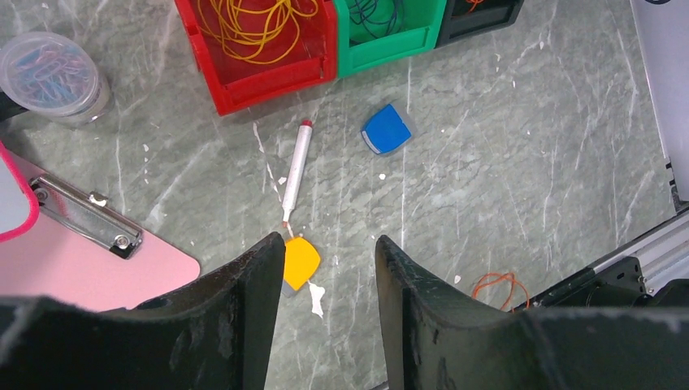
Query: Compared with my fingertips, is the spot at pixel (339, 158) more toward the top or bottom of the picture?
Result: top
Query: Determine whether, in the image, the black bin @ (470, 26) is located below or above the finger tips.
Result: above
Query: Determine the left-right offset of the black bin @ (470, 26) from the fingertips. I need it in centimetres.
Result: right 14.4
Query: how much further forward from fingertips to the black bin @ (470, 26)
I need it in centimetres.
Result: 31.4
